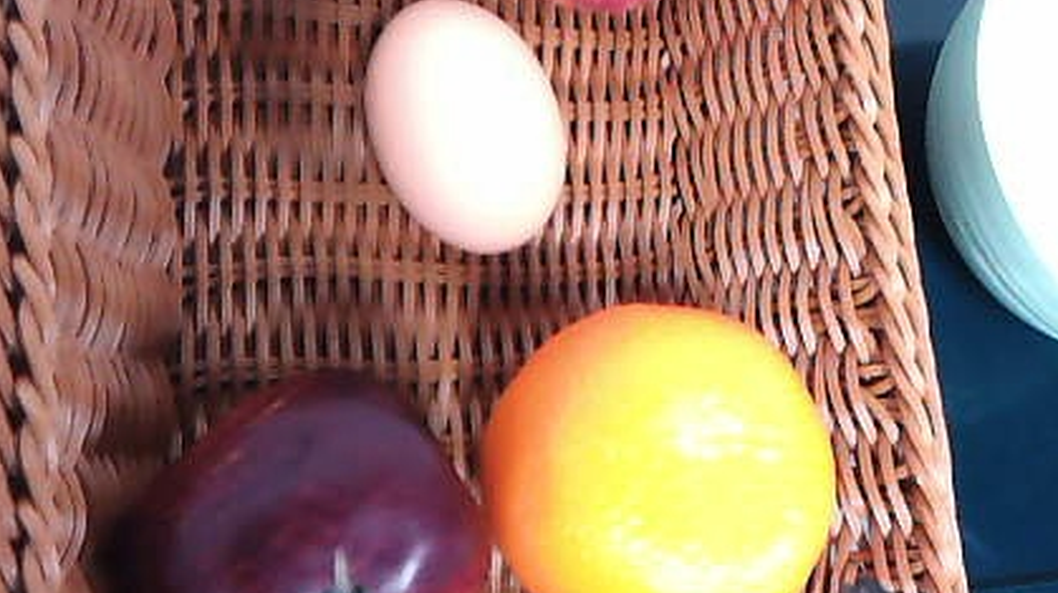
With the gripper at the image centre, which of its sides is less likely to bump the basket at x=49, y=190, right or left? right
Assuming x increases rightward, does the basket at x=49, y=190 have a smaller x-coordinate than the image's centre pixel? yes
